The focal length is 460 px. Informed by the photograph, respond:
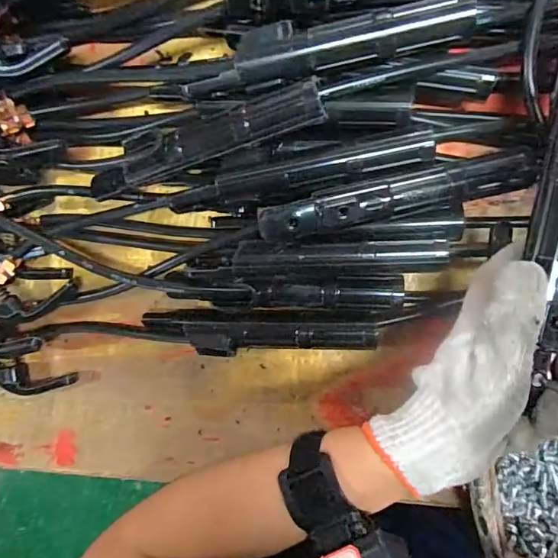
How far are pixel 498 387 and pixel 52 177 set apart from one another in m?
0.392

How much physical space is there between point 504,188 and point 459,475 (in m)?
0.194

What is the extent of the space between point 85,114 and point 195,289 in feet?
0.591

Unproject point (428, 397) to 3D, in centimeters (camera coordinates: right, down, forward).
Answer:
(8.7, 6.9, 26.6)

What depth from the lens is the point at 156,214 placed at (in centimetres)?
40.3

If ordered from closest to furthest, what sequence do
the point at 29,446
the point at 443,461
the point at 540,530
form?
1. the point at 443,461
2. the point at 540,530
3. the point at 29,446

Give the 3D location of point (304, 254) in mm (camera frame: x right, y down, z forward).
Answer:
(18, -17, 336)

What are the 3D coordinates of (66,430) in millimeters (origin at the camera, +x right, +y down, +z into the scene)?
(-192, 137, 414)

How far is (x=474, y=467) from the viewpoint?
0.263 meters

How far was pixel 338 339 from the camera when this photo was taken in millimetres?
355

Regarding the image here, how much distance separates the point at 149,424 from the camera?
40.4 cm

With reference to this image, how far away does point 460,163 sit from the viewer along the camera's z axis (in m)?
0.321

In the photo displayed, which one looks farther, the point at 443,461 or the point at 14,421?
the point at 14,421

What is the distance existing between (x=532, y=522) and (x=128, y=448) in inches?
12.94

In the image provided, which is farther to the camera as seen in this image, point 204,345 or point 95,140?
point 95,140

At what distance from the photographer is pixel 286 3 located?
1.026 feet

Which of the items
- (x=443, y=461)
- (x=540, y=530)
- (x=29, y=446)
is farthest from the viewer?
(x=29, y=446)

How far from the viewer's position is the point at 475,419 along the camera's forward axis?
0.809 ft

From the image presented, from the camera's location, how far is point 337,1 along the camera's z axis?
0.311m

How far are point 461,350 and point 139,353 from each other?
0.880ft

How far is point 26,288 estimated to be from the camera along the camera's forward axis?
41.1 cm

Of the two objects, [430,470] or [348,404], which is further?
[348,404]
